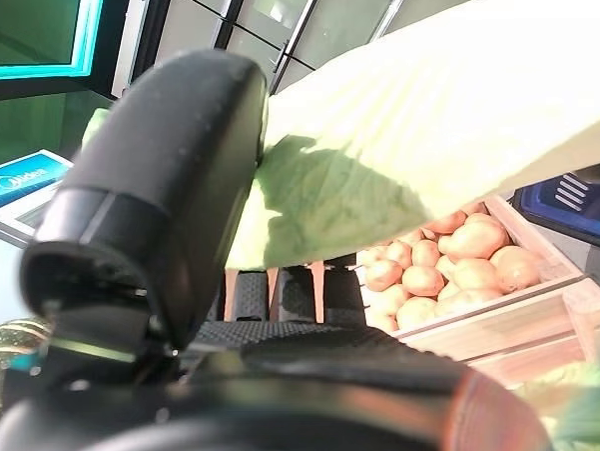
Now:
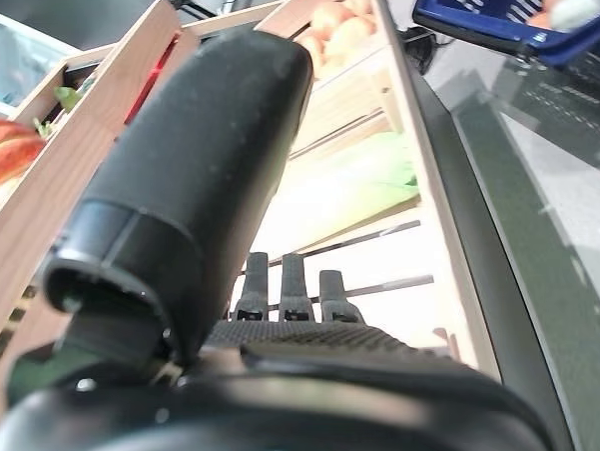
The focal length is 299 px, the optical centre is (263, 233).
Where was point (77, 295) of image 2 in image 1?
on the gripper
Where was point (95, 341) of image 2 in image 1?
on the gripper
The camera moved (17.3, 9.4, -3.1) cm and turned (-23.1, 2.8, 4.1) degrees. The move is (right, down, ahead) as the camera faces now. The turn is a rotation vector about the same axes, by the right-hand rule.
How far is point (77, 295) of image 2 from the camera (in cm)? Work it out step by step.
In image 1: it moves with the camera, so can't triangulate
Depth by eye: about 5.5 cm
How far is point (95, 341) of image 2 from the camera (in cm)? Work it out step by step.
In image 1: it moves with the camera, so can't triangulate
Depth by eye: about 5.2 cm
